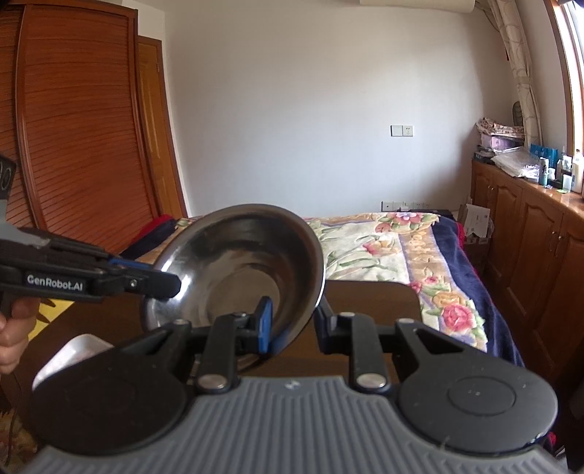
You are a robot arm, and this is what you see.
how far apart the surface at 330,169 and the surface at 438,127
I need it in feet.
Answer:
3 feet
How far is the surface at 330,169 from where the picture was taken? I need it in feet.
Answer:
7 feet
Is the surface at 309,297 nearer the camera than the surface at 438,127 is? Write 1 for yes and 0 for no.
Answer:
1
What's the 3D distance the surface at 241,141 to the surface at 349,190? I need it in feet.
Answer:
3 feet
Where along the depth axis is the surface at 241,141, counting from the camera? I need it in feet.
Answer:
7 feet
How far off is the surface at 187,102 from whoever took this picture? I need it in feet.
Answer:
7 feet
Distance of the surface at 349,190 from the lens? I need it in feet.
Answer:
7 feet
